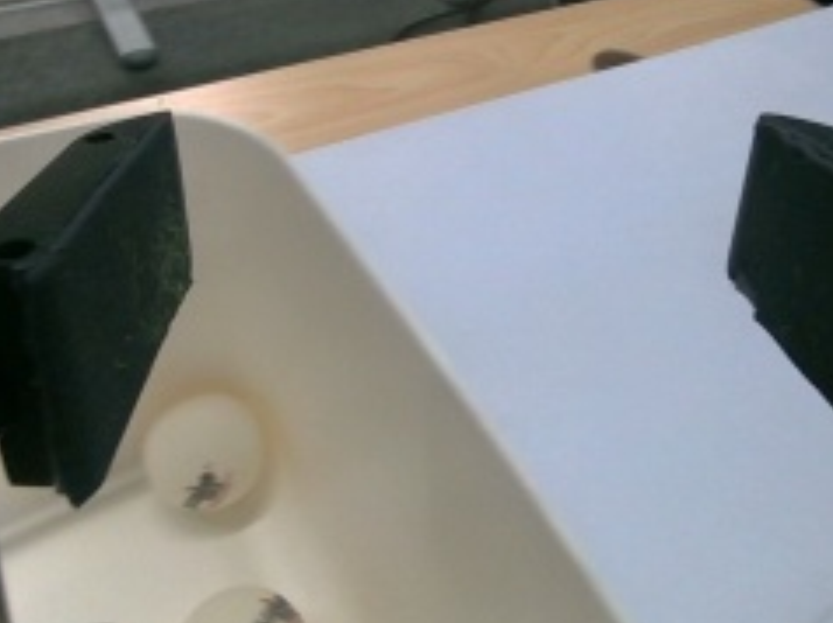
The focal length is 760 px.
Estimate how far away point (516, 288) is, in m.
0.360
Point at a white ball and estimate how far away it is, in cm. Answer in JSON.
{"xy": [204, 439], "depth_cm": 27.1}
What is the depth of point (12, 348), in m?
0.073
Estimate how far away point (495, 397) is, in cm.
31.6
